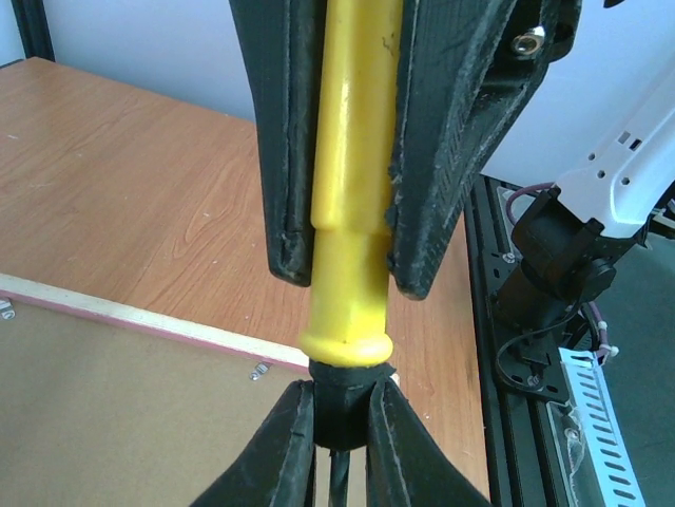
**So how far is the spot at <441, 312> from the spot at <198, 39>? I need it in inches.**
approx. 21.3 in

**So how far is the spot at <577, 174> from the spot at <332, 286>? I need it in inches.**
approx. 13.5 in

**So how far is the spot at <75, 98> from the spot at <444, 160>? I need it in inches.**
approx. 26.5 in

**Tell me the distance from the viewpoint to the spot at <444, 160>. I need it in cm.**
approx. 6.7 cm

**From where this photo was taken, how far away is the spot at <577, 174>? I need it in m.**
approx. 0.345 m

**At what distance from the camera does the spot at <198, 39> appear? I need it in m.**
approx. 0.628 m

